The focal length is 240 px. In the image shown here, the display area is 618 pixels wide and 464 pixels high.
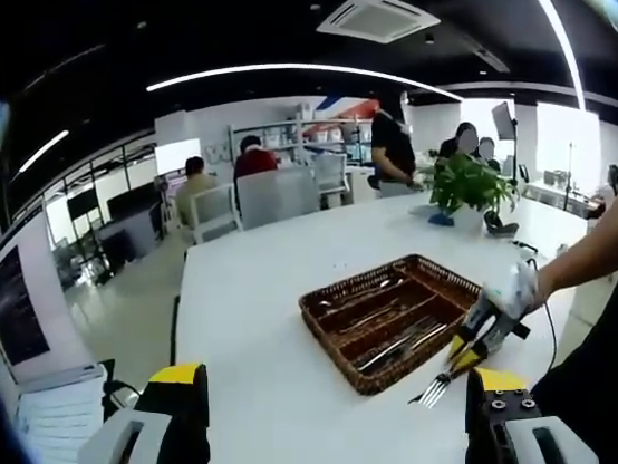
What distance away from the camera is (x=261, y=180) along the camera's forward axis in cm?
131.0

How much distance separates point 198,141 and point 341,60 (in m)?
2.98

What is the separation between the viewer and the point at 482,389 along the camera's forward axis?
58mm

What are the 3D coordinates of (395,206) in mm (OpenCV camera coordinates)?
(459, -140, 1197)

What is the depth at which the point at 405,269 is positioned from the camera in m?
0.59

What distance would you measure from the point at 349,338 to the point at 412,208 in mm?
956

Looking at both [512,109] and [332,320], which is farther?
[512,109]

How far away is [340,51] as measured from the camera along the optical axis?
9.808ft

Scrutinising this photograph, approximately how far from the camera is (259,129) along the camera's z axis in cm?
423.7

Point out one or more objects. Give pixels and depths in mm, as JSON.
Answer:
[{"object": "white table", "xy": [249, 301], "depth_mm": 560}]

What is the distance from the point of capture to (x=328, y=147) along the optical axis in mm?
4530

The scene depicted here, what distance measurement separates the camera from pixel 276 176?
1.33 meters

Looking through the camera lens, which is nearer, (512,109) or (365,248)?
(365,248)

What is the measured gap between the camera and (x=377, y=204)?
1.26 meters

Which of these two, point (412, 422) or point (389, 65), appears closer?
point (412, 422)

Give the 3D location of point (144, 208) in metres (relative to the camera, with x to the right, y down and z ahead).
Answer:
(-2.934, -0.490, 3.412)

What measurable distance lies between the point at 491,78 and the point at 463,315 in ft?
17.43

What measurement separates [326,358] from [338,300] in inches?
6.37
